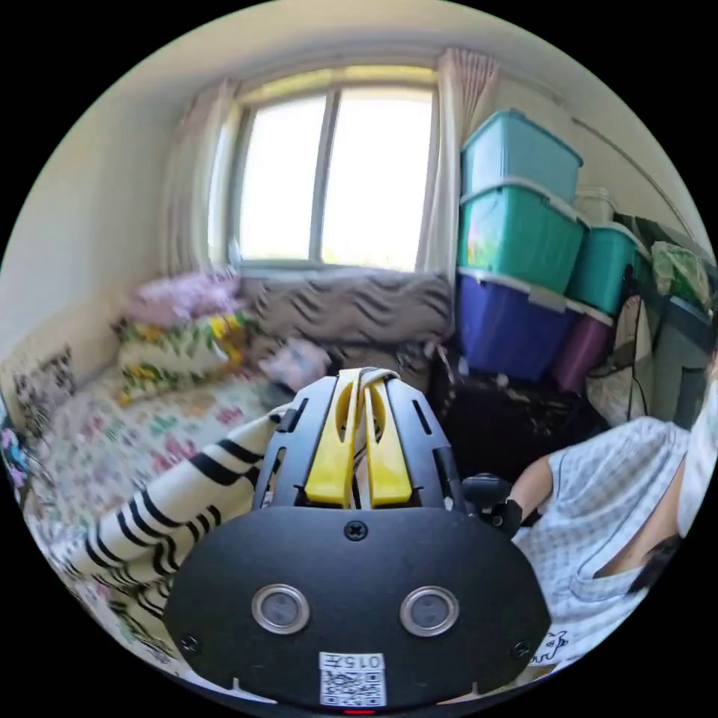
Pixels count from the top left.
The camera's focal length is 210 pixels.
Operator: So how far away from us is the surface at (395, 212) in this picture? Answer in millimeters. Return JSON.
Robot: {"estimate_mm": 1021}
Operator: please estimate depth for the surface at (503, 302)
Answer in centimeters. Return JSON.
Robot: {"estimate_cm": 49.9}
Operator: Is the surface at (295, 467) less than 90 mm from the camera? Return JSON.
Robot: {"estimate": true}
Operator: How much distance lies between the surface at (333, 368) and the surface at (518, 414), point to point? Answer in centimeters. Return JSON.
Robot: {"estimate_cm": 75.5}
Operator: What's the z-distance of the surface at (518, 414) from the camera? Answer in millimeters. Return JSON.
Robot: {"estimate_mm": 601}
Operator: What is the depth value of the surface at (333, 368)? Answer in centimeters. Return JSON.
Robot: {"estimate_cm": 90.6}
